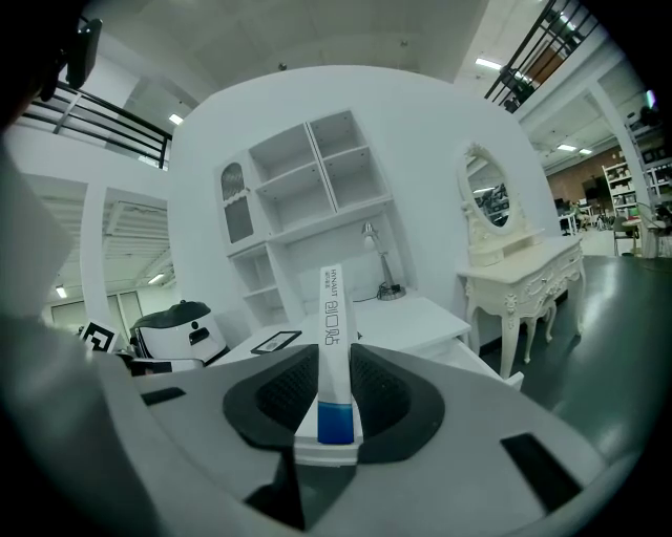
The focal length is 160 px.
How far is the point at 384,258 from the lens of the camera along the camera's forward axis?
83.4 cm

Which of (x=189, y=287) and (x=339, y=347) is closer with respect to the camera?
(x=339, y=347)

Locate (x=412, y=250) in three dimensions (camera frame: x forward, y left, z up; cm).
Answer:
(70.7, -36.3, 8.1)

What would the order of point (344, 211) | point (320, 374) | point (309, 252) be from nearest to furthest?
point (320, 374)
point (344, 211)
point (309, 252)

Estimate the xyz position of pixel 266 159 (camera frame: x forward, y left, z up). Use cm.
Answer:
(92.7, 48.4, 74.8)

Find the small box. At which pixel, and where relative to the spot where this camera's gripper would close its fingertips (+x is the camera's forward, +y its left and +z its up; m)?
[332,314], offset (0.016, -0.004, 0.016)

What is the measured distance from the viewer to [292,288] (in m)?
0.942

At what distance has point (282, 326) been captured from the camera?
0.871 metres

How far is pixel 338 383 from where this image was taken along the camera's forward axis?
9.7cm

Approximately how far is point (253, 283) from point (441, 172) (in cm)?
147.6

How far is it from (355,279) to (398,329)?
0.520 meters

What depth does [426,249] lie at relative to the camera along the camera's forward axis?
91.9 centimetres

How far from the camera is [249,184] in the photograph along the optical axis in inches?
31.15

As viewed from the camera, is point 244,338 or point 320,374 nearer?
point 320,374

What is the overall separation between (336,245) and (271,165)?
0.771 meters

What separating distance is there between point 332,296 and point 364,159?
0.949 metres

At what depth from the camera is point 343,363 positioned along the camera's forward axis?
10.2cm

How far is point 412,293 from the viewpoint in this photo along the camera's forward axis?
794 millimetres
